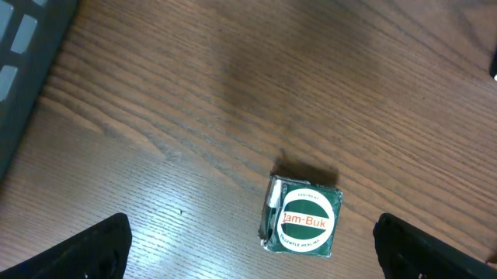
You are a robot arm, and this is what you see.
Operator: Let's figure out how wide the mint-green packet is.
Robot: 65 mm
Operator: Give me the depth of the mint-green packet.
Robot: 217 mm
